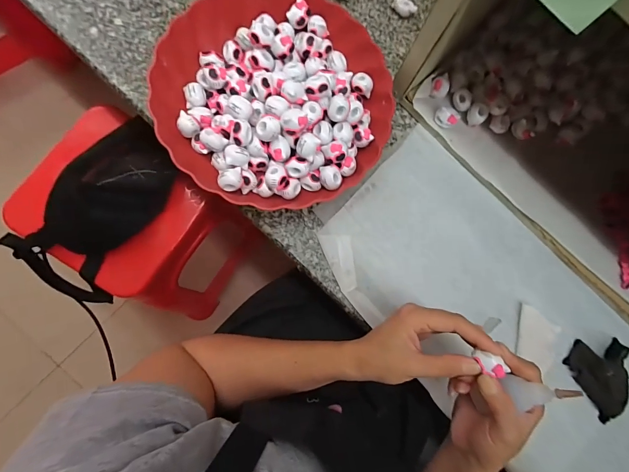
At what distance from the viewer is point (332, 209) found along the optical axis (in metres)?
0.38

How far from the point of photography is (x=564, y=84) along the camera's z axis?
389 millimetres

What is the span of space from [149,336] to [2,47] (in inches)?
40.40

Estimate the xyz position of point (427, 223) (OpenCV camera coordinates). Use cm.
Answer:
(13.5, -1.4, 38.9)

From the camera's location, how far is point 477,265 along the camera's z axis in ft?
1.28

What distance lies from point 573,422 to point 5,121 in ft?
5.63

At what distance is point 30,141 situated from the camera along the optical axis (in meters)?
1.26

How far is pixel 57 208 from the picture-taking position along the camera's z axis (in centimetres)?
56.3

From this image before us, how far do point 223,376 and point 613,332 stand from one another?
48.3 centimetres

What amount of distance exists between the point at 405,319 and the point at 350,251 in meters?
0.12

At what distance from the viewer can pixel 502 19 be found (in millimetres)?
392

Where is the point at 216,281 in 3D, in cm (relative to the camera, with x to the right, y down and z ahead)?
(-28.2, 13.4, 97.8)

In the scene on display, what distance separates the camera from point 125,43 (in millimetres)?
395

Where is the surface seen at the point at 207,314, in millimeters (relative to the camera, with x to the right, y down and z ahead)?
(-329, 245, 1047)

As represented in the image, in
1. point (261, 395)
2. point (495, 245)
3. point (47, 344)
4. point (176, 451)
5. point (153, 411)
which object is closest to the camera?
point (176, 451)

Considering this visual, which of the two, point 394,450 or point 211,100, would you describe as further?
point 394,450

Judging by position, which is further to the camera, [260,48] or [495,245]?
[495,245]

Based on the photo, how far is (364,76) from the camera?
373mm

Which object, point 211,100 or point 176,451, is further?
point 211,100

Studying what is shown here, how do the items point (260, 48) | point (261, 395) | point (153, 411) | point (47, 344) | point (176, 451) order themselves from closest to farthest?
1. point (176, 451)
2. point (153, 411)
3. point (261, 395)
4. point (260, 48)
5. point (47, 344)

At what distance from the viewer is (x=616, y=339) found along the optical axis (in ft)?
1.28

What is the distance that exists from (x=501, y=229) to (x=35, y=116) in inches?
60.87

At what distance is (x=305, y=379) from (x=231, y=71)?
0.32m
